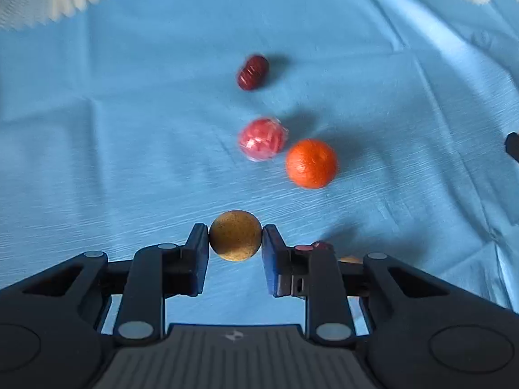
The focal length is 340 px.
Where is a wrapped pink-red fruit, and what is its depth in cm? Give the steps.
Pixel: (263, 139)
Edge pixels: (246, 156), (279, 123)
Size in the image = sqrt((279 - 246)^2 + (156 - 123)^2) = 47 px
Physical size ≈ 3.4 cm
Distance from the camera = focal length * physical size / size in the image = 340 * 3.4 / 47 = 24.6 cm
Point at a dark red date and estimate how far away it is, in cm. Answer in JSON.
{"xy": [254, 71], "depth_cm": 26.6}
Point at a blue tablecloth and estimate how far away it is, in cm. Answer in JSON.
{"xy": [65, 129], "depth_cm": 24.2}
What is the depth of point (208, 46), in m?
0.290
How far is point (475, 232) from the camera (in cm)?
24.8
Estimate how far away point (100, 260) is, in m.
0.090
